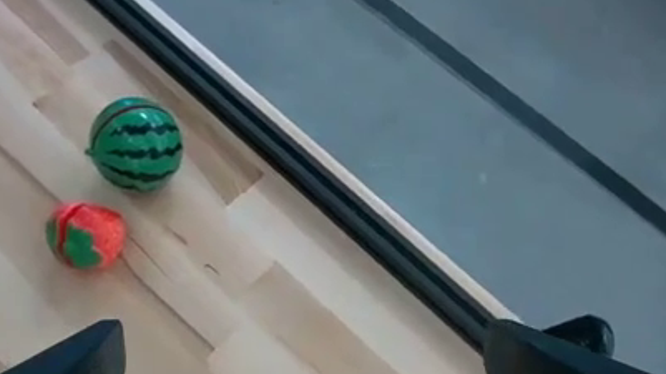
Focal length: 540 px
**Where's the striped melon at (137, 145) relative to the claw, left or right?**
left

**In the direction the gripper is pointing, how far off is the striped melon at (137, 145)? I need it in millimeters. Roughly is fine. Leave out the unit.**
253

